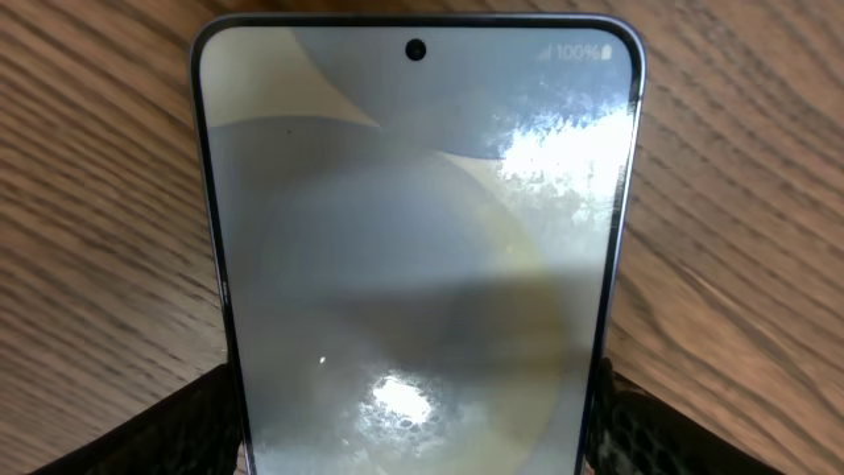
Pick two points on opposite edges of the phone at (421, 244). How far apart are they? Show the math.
Physical size ≈ 7.6 cm
Endpoints: (214, 244), (619, 244)
Apparent size = 619 - 214 = 405 px
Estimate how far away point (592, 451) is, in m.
0.095
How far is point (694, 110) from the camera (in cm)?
8.5
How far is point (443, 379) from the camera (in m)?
0.087
